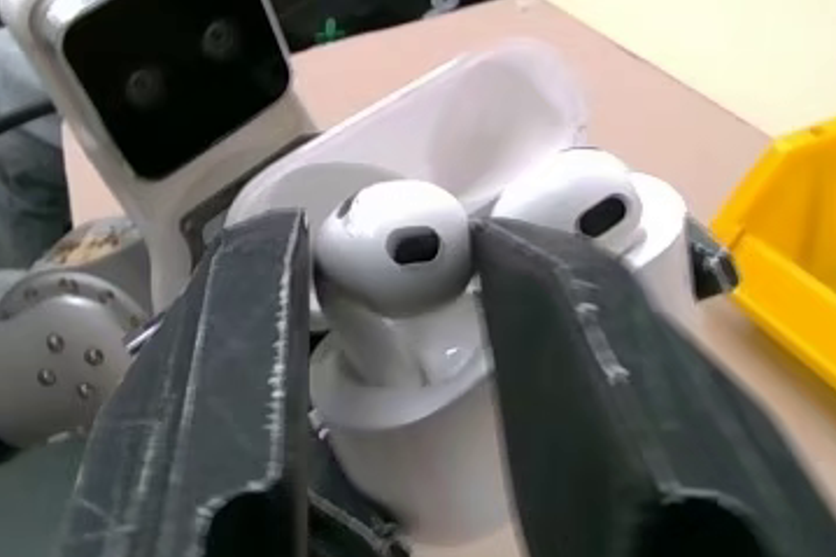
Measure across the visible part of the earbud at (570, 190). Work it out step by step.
Real size ≈ 1.6 cm
Edges: (522, 176), (640, 212)
Size in pixels = √((640 − 522)² + (212 − 176)²) = 123 px
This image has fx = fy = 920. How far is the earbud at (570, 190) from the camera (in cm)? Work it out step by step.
Depth = focal length × real size / size in pixels = 920 × 1.6 / 123 = 12.0 cm
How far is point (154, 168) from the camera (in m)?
0.18
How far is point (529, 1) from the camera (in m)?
0.74
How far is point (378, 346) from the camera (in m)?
0.12
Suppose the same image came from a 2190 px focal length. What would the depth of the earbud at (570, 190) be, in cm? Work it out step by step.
Depth = focal length × real size / size in pixels = 2190 × 1.6 / 123 = 28.5 cm
